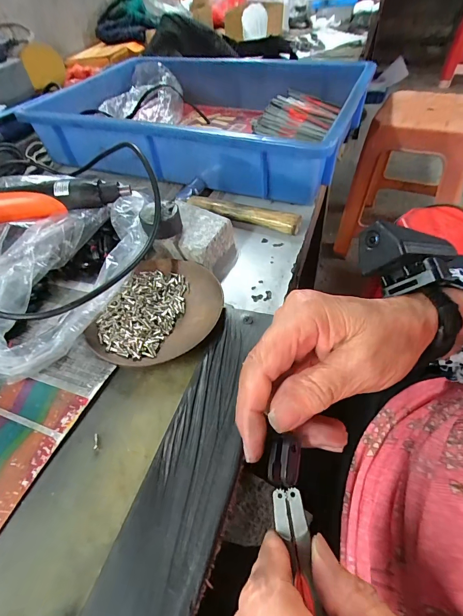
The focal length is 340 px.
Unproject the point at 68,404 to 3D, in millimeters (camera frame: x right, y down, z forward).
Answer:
(-117, 70, 244)

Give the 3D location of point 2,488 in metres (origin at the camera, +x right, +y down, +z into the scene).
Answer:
(-0.142, 0.112, 0.210)

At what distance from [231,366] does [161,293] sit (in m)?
0.099

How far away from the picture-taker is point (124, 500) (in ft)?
0.661

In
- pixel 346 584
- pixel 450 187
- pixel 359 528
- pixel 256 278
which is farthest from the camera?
pixel 450 187

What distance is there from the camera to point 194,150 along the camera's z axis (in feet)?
1.284

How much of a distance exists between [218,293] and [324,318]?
13.2 centimetres

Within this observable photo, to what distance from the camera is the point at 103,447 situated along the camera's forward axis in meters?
0.224

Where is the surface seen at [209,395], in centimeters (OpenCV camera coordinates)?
(-1.5, 6.0, 23.3)

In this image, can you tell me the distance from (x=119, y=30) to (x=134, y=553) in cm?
97.0

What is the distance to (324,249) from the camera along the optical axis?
1.352m

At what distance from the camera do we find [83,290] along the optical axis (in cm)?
32.4

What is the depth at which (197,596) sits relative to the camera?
0.165 meters

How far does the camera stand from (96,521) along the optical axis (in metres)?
0.196

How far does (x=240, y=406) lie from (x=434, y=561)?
0.451ft

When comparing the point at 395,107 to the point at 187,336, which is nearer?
the point at 187,336

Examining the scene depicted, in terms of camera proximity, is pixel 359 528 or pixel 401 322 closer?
pixel 401 322

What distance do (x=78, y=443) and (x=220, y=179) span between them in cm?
32.6

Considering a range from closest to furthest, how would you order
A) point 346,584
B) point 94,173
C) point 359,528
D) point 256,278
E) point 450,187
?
point 346,584 → point 359,528 → point 256,278 → point 94,173 → point 450,187

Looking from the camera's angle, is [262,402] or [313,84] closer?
[262,402]

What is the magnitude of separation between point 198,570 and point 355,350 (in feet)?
0.444

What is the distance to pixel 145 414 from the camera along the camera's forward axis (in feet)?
0.782

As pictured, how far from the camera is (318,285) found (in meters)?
1.129
